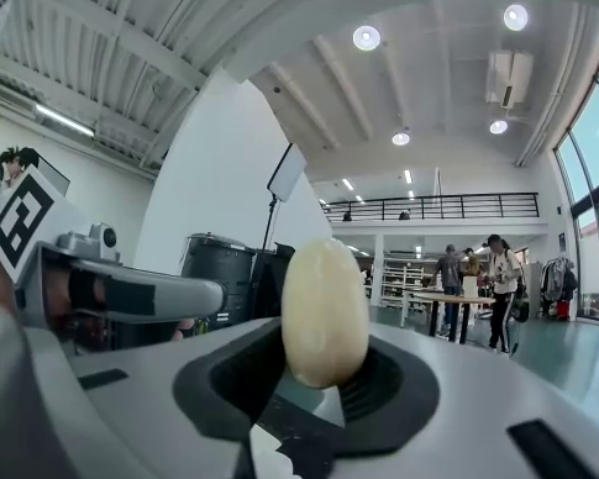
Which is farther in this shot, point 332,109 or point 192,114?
point 332,109

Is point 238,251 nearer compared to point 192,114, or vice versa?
point 192,114

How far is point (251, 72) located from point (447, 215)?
599.8 centimetres

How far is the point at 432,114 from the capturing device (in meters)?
4.084

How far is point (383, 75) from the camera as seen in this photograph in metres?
3.532

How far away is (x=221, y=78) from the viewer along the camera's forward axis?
3.963 feet

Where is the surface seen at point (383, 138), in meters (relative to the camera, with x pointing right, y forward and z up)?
(2.862, 5.461, 3.414)

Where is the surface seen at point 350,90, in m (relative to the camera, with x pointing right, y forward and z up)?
(1.402, 4.182, 4.157)

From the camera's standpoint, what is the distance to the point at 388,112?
4.628 m

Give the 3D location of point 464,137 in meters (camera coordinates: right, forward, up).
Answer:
(5.259, 4.154, 3.163)

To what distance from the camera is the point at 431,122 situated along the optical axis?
439.5cm

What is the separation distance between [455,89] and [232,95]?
5.506 metres

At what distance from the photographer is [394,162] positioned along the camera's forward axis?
533.7 centimetres

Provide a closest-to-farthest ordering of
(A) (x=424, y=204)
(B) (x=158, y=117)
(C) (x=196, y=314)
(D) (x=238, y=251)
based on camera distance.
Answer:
(C) (x=196, y=314) < (D) (x=238, y=251) < (B) (x=158, y=117) < (A) (x=424, y=204)

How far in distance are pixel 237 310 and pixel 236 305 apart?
0.164ft

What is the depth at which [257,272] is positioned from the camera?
5.772 ft

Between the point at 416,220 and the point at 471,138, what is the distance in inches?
129.51

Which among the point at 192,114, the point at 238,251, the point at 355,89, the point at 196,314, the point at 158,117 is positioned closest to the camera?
the point at 196,314

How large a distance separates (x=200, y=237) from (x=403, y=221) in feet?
18.231

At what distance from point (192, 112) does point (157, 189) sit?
62.8cm

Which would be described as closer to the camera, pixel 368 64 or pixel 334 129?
pixel 368 64

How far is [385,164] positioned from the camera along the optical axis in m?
5.445

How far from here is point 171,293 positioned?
10.3 centimetres
